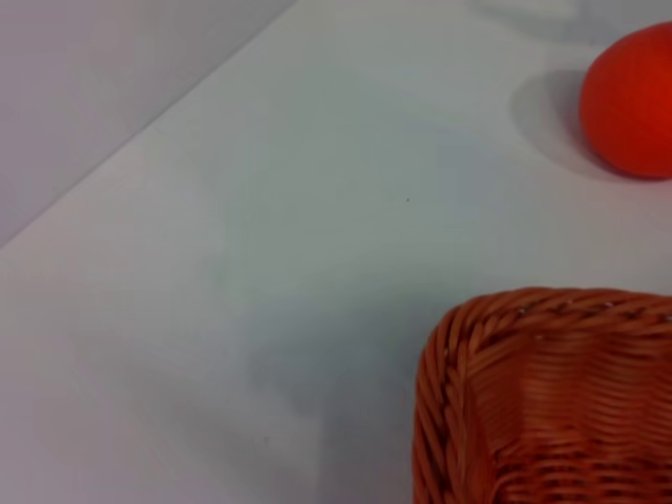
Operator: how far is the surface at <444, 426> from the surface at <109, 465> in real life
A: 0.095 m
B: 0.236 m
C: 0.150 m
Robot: C
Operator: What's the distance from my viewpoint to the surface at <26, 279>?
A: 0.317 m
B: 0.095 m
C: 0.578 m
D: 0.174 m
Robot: A
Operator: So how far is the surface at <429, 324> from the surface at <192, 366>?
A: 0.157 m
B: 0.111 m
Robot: B
